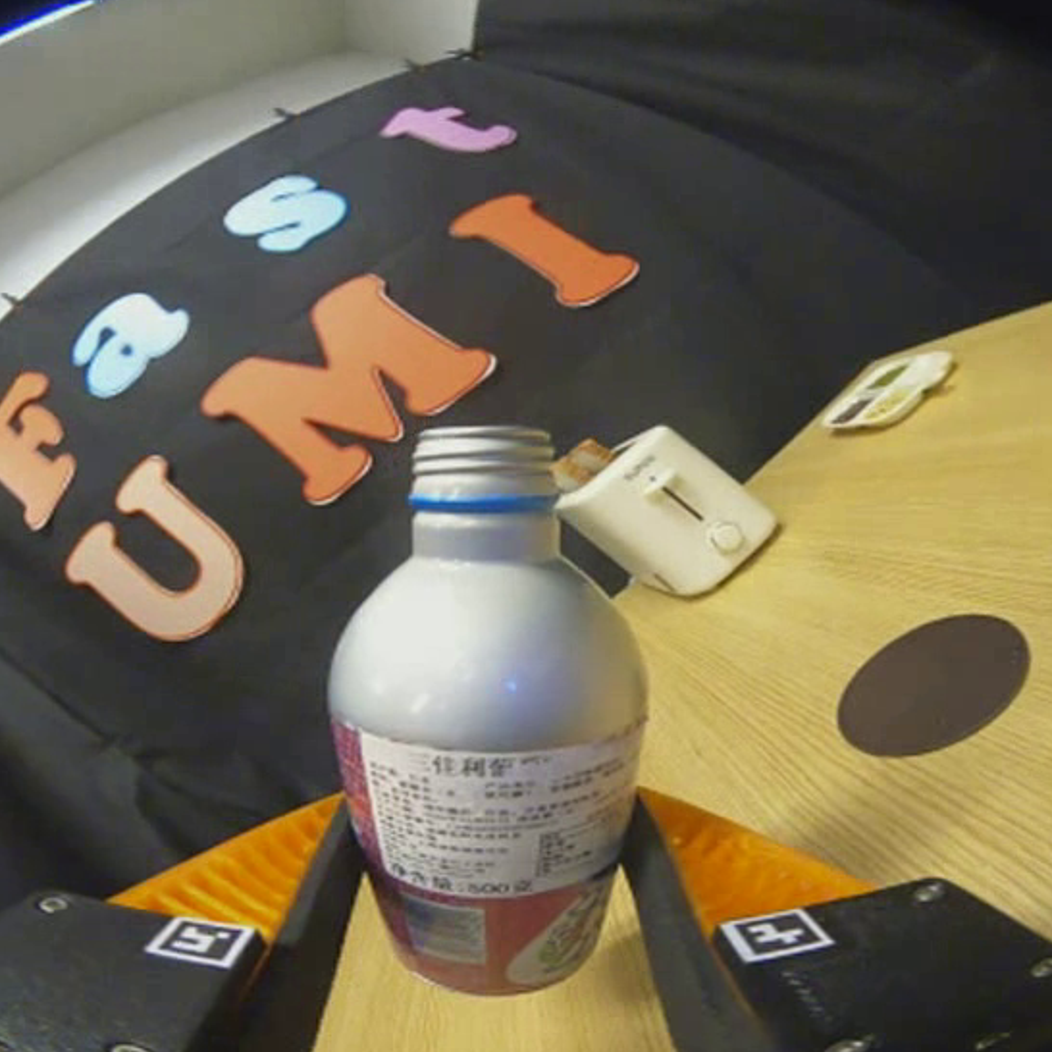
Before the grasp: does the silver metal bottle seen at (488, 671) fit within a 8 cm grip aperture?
yep
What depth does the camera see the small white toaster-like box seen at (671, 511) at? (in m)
0.554 m
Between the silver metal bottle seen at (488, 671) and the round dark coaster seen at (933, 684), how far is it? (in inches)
10.1 in
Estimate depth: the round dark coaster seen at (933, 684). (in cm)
23.4 cm
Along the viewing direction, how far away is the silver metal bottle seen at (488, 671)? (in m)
0.100 m
